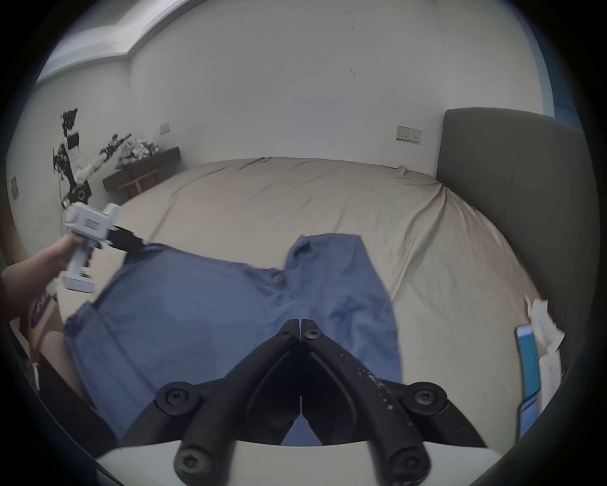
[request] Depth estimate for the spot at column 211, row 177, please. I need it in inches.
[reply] 36.6 in
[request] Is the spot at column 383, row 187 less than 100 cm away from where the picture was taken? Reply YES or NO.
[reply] YES
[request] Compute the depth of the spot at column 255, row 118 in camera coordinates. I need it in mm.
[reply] 1095 mm
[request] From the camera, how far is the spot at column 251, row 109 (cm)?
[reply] 105.5 cm
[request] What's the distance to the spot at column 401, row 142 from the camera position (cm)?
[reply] 97.4 cm
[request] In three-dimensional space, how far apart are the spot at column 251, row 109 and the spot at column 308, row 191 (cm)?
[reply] 97.7 cm
